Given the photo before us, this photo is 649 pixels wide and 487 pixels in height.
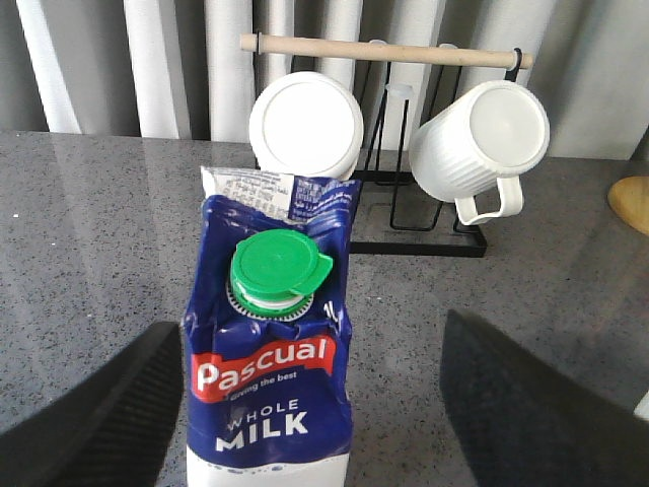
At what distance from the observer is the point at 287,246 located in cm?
17.3

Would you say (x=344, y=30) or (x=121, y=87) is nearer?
(x=344, y=30)

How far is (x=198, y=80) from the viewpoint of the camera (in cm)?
57.3

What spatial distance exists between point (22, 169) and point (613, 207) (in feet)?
2.114

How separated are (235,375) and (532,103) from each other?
1.040 feet

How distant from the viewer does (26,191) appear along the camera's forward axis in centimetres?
49.7

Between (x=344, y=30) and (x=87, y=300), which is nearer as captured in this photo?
(x=87, y=300)

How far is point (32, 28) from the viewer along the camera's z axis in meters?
0.508

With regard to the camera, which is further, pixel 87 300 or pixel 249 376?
pixel 87 300

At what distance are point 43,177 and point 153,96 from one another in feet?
0.470

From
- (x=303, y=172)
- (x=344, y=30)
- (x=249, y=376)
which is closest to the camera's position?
(x=249, y=376)

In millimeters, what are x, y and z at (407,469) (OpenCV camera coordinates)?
(51, 154, 312)

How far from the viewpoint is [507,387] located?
0.271 ft

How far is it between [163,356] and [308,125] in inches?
11.22

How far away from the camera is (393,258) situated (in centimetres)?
46.5

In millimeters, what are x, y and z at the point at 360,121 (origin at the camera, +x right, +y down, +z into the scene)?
(26, -73, 365)

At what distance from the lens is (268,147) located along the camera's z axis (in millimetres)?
364

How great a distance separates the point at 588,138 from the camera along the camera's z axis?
25.51 inches

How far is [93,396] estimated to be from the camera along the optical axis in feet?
0.254

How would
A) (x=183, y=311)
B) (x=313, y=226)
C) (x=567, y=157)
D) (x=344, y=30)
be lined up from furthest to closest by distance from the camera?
1. (x=567, y=157)
2. (x=344, y=30)
3. (x=183, y=311)
4. (x=313, y=226)

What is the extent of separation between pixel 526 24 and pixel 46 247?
0.519m

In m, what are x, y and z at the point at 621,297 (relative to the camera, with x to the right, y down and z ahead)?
(0.267, 0.069, 0.453)

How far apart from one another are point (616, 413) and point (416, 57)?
0.379 metres
